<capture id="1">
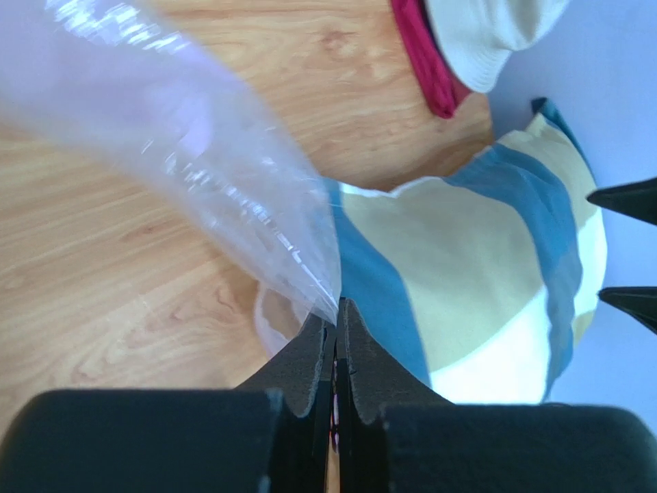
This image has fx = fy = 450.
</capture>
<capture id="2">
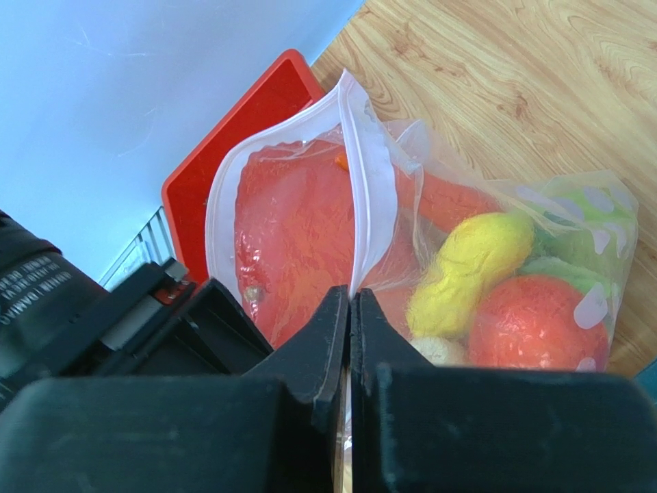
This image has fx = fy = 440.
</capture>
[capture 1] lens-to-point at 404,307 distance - 34.6 cm
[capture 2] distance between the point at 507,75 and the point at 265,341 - 39.5 cm
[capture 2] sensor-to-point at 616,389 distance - 3.2 cm
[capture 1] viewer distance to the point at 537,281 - 45.5 cm
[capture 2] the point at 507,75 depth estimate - 45.3 cm
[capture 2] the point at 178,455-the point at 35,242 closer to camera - the point at 178,455
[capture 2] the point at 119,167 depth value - 70.8 cm
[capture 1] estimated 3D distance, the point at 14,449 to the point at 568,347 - 66.6 cm
